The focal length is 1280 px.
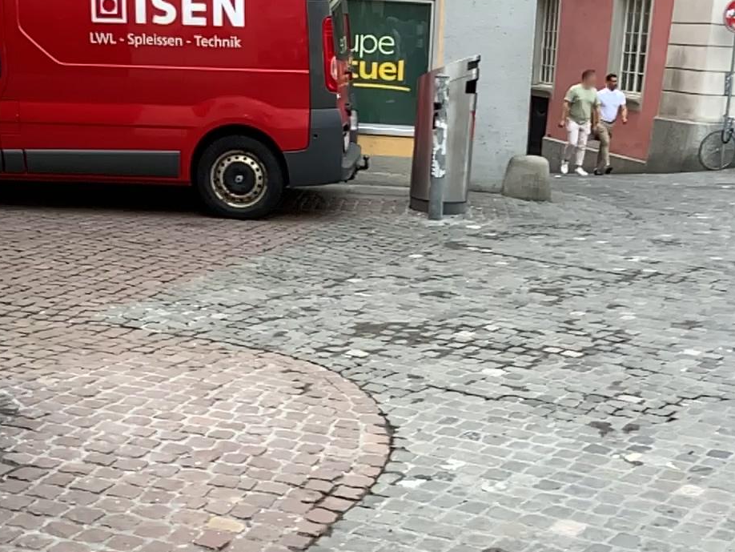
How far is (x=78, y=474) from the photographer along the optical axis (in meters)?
4.14

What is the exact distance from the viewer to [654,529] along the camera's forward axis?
3.82 m

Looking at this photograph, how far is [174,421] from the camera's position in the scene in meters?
4.71

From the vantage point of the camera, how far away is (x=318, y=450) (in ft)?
14.8

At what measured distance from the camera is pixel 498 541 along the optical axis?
12.2ft
